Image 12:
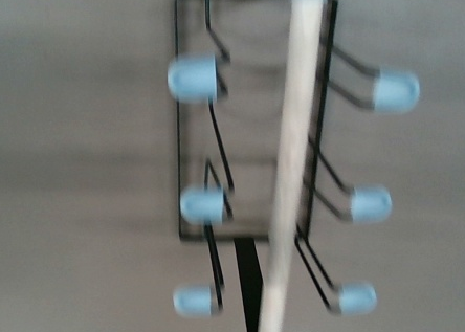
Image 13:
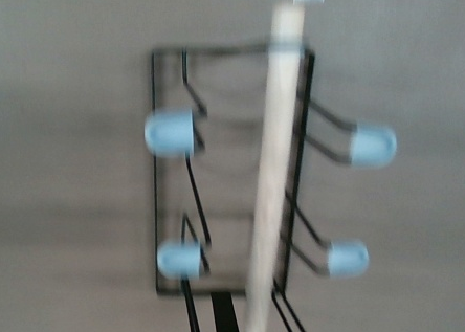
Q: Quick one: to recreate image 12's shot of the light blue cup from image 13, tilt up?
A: no
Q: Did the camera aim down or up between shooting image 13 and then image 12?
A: down
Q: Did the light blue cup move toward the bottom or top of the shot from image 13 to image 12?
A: top
